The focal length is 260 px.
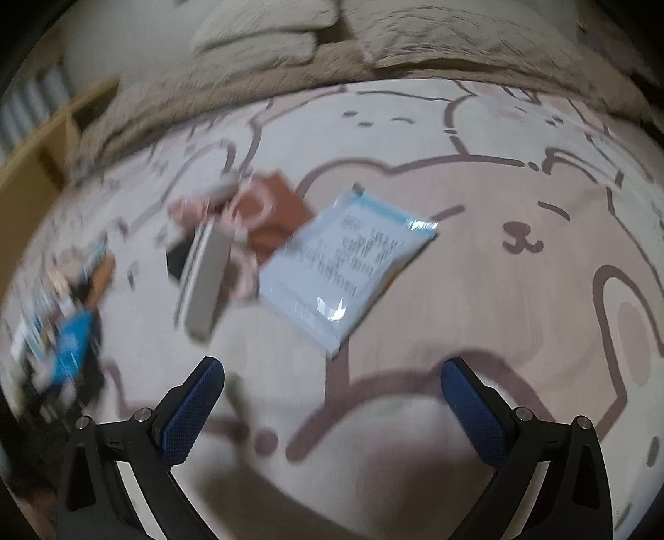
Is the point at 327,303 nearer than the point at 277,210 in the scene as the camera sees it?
Yes

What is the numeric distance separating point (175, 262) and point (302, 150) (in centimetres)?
16.1

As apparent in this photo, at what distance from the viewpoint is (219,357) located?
127 millimetres

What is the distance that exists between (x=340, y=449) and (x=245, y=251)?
12.3 centimetres

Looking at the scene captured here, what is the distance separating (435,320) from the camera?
0.118 meters

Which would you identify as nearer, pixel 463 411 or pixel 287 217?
pixel 463 411

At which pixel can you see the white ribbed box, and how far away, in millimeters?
(206, 283), 133 millimeters

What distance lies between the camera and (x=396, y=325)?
12.1cm

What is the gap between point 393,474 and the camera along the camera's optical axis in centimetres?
8.4

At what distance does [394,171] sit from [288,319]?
0.142 meters

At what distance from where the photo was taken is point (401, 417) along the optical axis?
0.318 feet

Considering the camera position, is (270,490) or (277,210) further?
(277,210)

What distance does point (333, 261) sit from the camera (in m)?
0.141

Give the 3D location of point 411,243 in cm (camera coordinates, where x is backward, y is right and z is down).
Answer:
(-14.1, 4.4, -2.4)

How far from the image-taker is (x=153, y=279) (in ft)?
0.568

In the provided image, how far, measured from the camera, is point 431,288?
0.128 meters

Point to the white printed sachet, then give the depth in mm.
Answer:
(344, 266), 137 mm

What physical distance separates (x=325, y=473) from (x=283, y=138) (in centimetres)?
30.0

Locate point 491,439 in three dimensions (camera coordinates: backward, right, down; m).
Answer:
(-0.060, 0.051, 0.049)
